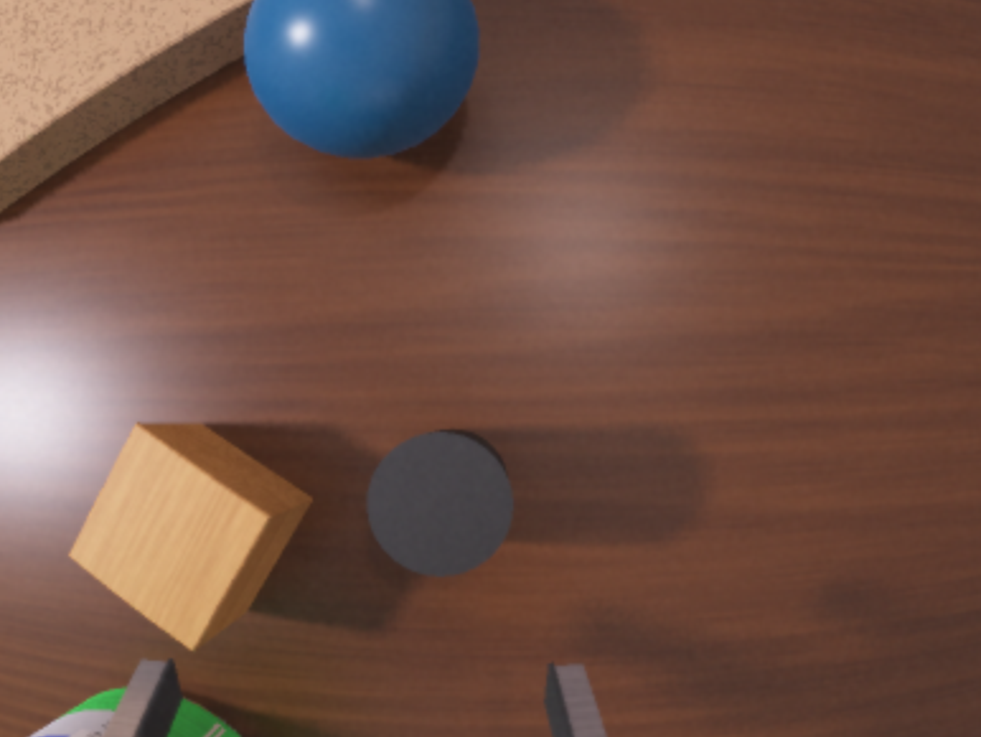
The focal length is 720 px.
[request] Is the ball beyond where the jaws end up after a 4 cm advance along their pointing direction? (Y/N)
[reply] Y.
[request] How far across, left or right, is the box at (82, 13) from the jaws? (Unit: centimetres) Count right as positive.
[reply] -8.7
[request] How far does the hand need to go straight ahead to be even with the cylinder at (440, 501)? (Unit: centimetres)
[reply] 3.0
